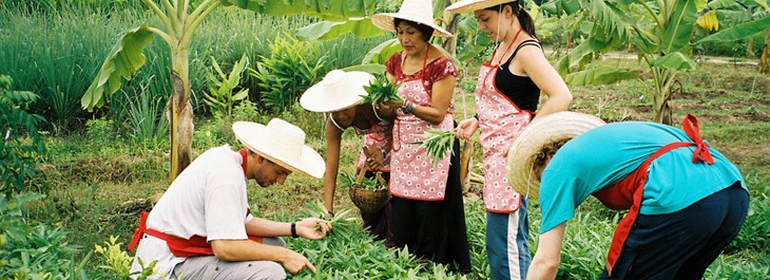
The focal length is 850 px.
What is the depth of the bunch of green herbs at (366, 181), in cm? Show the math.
Opposite edges: (338, 178), (387, 181)
Physical span ≈ 28.2 cm
Span in pixels = √((387 − 338)² + (181 − 178)²) = 49 px
Depth = focal length × physical span ÷ span in pixels = 850 × 28.2 ÷ 49 = 489.2 cm
